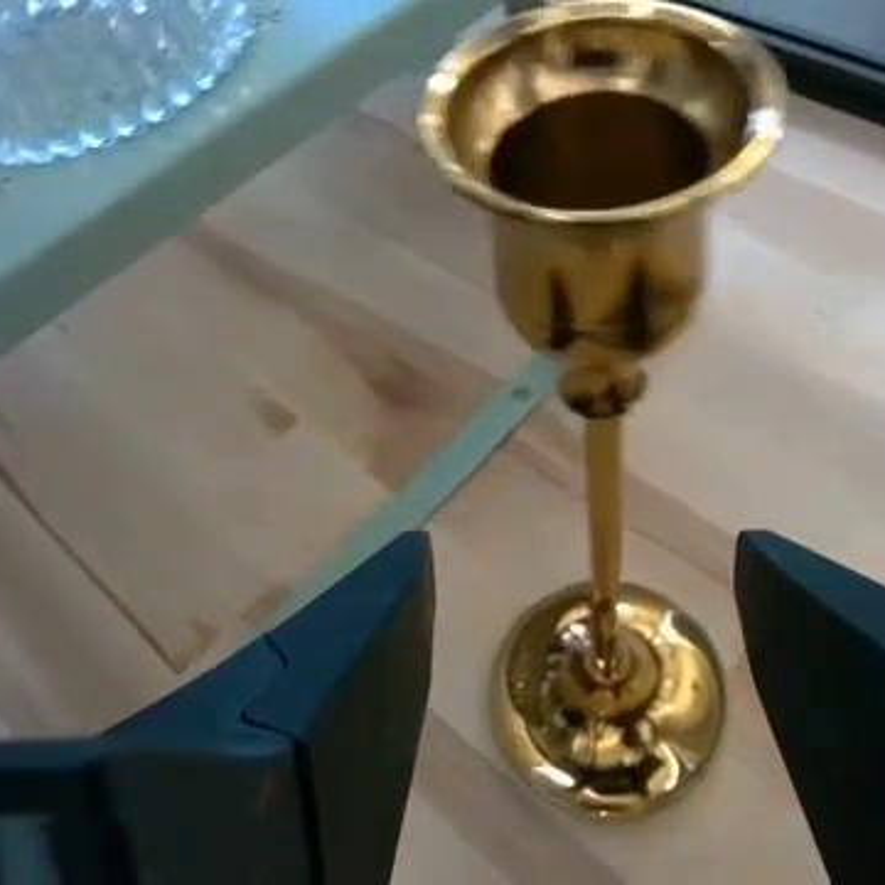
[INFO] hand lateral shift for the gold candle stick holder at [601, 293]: left 0.3 cm
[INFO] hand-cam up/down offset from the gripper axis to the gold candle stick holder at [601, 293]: up 4.2 cm
